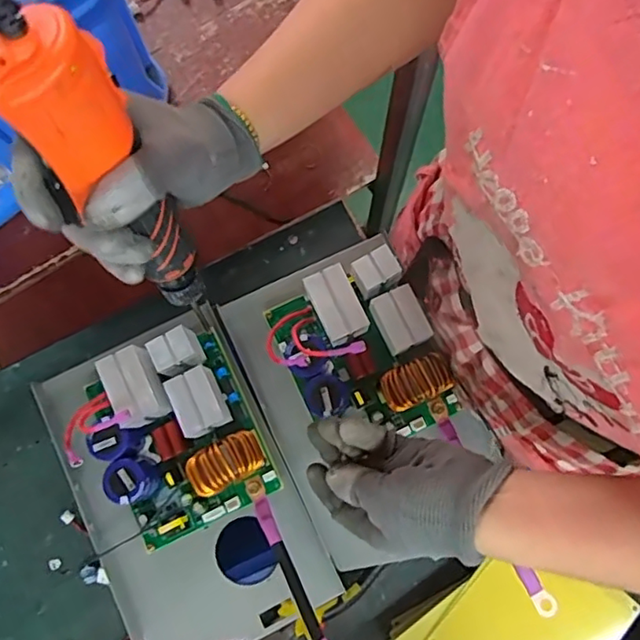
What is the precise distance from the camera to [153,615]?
0.48 metres

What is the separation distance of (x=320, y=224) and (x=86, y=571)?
1.366ft

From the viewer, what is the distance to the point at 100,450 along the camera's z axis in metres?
0.46

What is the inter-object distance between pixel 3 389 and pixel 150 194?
42.0cm

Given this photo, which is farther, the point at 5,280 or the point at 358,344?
the point at 5,280

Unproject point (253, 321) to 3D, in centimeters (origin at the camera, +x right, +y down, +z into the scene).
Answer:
(-6.0, 0.1, 53.4)

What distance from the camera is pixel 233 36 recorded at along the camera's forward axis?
61.2 centimetres

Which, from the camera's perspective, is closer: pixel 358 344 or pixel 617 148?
pixel 617 148

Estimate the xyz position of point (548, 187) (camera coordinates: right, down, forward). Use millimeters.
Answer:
(84, -48, 215)

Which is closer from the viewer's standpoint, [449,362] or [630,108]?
[630,108]

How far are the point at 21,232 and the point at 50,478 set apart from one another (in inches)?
9.67

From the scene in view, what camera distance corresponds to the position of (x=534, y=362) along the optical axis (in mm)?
324

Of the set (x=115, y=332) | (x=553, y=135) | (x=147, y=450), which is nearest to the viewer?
(x=553, y=135)

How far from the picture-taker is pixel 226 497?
484 mm

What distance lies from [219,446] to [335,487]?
0.10 metres

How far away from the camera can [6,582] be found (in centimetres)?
56.8

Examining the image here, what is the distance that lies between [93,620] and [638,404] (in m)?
0.55

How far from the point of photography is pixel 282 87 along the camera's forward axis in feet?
1.15

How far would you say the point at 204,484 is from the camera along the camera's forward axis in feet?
1.47

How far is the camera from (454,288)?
41.8 centimetres

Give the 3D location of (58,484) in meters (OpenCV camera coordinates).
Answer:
(-0.262, 0.165, 0.589)

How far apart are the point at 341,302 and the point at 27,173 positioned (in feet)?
0.80

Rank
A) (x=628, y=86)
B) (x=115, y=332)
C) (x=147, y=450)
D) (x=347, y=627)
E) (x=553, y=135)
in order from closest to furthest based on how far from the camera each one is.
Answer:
(x=628, y=86)
(x=553, y=135)
(x=147, y=450)
(x=347, y=627)
(x=115, y=332)
